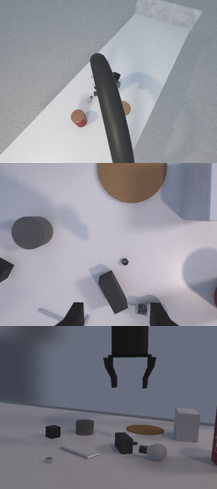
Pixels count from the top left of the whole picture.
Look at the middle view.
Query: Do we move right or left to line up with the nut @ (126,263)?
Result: right
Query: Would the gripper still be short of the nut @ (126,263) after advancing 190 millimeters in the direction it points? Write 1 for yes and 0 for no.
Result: 0
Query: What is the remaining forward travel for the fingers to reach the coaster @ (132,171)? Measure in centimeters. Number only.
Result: 13.1
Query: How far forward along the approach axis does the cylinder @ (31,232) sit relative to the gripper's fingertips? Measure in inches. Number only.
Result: 3.7
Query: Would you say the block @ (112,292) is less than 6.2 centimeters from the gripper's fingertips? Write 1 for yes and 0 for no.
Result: 0
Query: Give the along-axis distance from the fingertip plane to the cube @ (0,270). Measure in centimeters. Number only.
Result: 9.6
